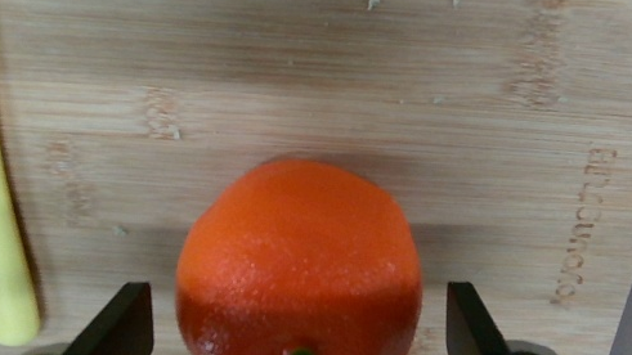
Based on this camera view, which vertical direction (down or up) increases the gripper's clearance from the orange at (299, 279)?
down
The board at (431, 48) doesn't move. Which direction in the frame, up or down, does the orange at (299, 279) have to travel to reach it?
up
The orange at (299, 279) stays put; if you carried the board at (431, 48) there, would you move it right or left across the image?
left
